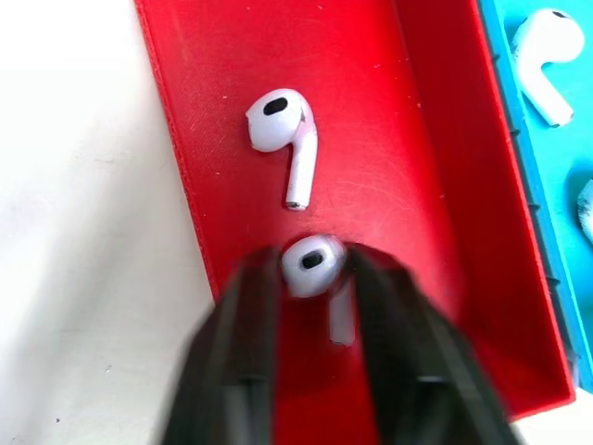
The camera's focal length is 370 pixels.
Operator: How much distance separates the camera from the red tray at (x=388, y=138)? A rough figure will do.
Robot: 11 centimeters
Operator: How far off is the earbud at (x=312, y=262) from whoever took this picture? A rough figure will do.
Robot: 10 centimeters
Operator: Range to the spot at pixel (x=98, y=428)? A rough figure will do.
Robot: 10 centimeters
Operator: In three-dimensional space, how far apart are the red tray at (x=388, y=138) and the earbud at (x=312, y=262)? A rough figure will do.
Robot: 5 centimeters
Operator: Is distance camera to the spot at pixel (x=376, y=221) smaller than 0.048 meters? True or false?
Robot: false
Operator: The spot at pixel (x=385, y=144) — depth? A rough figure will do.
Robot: 11 centimeters
